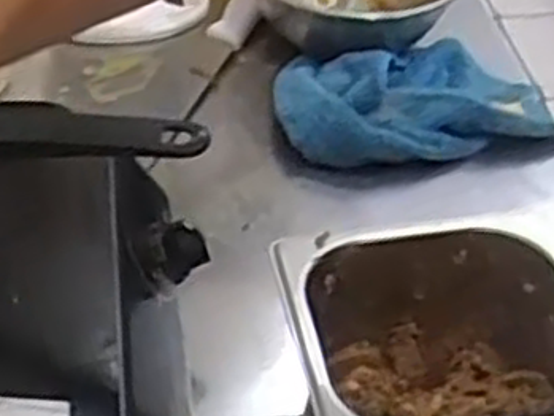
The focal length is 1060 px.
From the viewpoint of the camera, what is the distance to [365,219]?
2.721 ft

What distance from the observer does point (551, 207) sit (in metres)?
0.838

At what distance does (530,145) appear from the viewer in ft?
2.834

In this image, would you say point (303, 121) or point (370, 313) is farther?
point (303, 121)

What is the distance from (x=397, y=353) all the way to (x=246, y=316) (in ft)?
0.465

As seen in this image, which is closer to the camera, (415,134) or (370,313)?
(370,313)

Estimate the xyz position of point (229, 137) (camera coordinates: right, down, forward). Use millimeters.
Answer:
(-40, -59, 887)

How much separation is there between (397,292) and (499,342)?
7.1 centimetres

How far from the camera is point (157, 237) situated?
2.173ft

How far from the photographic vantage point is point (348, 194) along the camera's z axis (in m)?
0.834

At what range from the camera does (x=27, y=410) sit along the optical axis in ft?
1.752

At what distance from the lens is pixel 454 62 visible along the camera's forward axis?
0.922 m

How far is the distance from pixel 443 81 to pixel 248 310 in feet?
0.853

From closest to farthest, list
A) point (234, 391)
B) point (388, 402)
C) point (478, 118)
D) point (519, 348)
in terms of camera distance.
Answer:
point (388, 402) → point (519, 348) → point (234, 391) → point (478, 118)

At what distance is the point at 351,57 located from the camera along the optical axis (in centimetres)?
87.0

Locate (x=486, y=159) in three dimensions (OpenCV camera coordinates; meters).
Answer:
(0.164, -0.038, 0.855)

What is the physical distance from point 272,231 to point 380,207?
3.61 inches

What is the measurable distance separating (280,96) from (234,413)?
0.817 feet

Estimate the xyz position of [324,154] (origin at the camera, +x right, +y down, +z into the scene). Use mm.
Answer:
(36, -41, 828)

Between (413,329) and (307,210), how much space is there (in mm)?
161

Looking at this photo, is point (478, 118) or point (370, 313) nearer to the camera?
point (370, 313)

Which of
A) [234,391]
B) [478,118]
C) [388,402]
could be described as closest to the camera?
[388,402]

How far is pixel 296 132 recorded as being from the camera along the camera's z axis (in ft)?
2.735
